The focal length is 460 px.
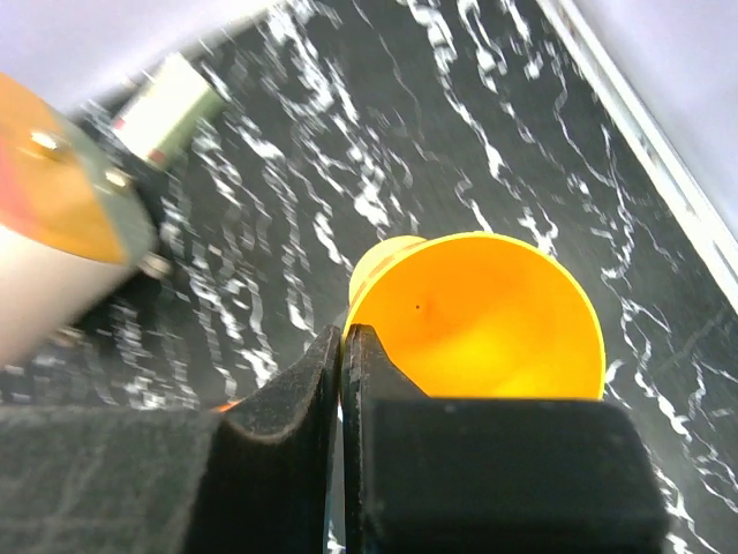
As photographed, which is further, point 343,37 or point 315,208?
point 343,37

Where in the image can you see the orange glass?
[484, 322]

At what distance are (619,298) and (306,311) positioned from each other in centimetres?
27.9

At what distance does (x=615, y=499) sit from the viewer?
0.099ft

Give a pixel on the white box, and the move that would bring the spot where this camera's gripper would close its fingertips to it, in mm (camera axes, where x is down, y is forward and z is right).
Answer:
(35, 300), offset (-1, 207, -258)

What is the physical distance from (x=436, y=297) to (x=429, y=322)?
13 millimetres

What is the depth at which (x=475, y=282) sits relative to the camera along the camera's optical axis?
0.627 ft

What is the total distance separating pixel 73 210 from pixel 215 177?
0.161 meters

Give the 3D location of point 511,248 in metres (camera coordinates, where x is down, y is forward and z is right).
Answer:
(-0.012, 0.163, 0.051)

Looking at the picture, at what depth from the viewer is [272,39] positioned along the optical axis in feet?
1.706

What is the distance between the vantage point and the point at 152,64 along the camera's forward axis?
0.564 meters

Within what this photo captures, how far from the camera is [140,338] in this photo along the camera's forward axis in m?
0.479

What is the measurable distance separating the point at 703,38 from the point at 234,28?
1.555 ft

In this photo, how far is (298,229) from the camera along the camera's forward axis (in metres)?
0.461

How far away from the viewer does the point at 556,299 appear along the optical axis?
16.3 centimetres

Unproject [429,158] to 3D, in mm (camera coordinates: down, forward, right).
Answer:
(-120, 443, 58)

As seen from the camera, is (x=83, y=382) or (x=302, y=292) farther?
(x=83, y=382)

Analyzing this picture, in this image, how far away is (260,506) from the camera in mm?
50

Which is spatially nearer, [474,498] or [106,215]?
[474,498]
